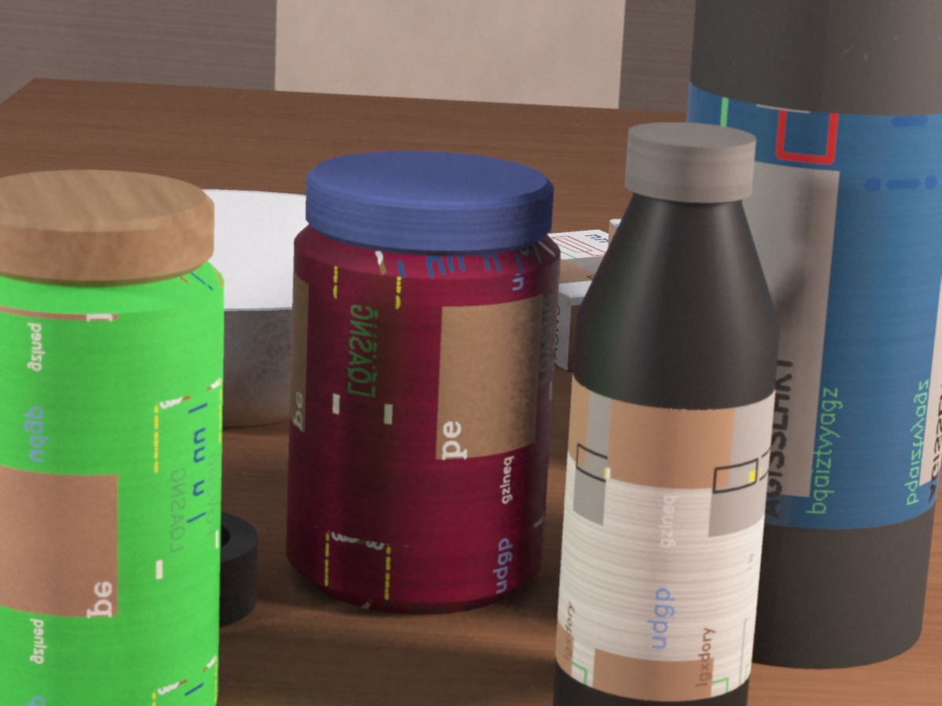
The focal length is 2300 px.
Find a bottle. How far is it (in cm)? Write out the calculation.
Position in the image: (669, 436)
Edge pixels: (570, 410), (772, 424)
Apparent size = √((772 − 570)² + (424 − 410)²) = 202 px
Physical size ≈ 4.8 cm
Distance from the camera = focal length × physical size ÷ apparent size = 2300 × 4.8 ÷ 202 = 54.7 cm
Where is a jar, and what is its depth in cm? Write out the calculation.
Position in the image: (421, 380)
Edge pixels: (413, 613), (431, 151)
Apparent size = √((431 − 413)² + (613 − 151)²) = 462 px
Physical size ≈ 13.1 cm
Distance from the camera = focal length × physical size ÷ apparent size = 2300 × 13.1 ÷ 462 = 65.2 cm
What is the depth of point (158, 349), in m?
0.51
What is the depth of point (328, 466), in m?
0.63
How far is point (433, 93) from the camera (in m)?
2.19
